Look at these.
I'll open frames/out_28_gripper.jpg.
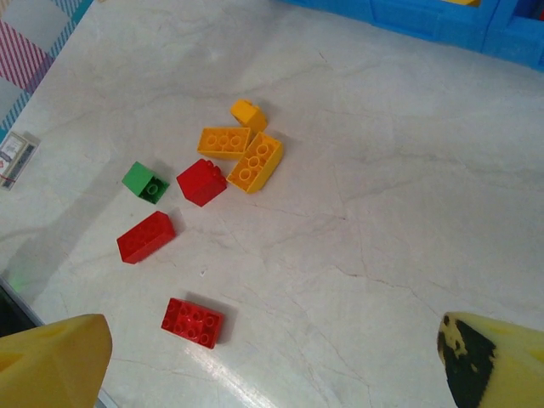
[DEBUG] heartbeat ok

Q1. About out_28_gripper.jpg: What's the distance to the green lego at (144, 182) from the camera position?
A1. 0.390 m

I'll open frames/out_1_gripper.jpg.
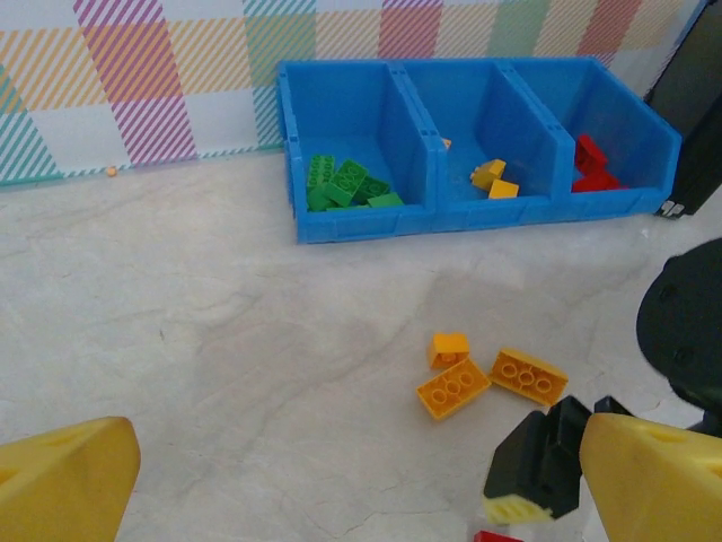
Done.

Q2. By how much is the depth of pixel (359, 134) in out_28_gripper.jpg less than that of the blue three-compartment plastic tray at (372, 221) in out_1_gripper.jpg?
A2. 0.142 m

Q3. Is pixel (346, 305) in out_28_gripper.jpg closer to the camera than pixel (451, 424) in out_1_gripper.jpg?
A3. yes

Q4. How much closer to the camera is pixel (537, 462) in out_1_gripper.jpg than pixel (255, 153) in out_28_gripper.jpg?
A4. 0.141 m

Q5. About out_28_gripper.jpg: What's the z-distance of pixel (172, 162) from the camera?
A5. 0.425 m

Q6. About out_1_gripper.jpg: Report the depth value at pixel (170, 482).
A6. 0.347 m

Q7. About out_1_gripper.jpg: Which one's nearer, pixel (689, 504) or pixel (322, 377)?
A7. pixel (689, 504)

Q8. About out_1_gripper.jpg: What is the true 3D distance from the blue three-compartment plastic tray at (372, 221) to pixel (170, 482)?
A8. 0.307 m

